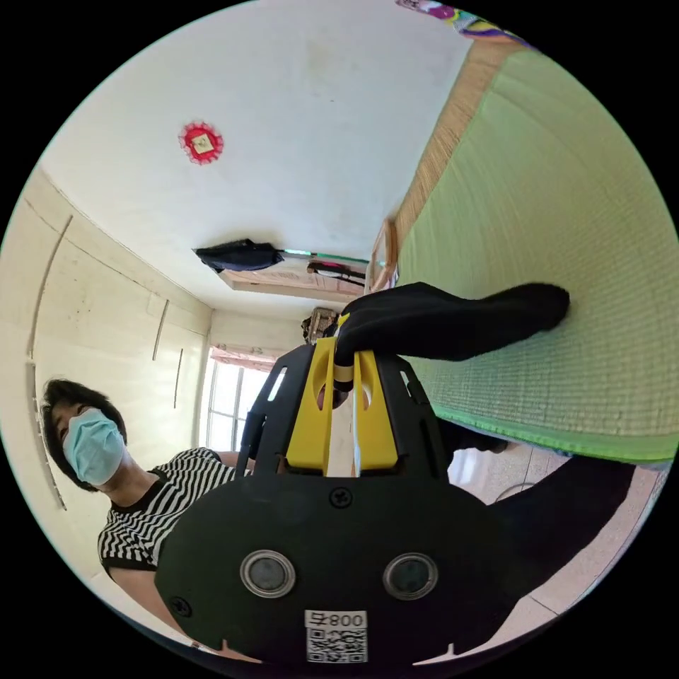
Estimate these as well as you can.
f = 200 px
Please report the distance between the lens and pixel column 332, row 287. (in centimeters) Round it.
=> 291 centimeters
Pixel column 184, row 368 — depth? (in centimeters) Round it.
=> 344 centimeters
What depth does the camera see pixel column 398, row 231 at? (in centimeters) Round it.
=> 133 centimeters
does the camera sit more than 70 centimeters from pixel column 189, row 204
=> yes
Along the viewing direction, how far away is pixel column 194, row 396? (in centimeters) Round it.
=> 381 centimeters
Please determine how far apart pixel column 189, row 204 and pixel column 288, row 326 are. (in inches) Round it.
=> 128 inches
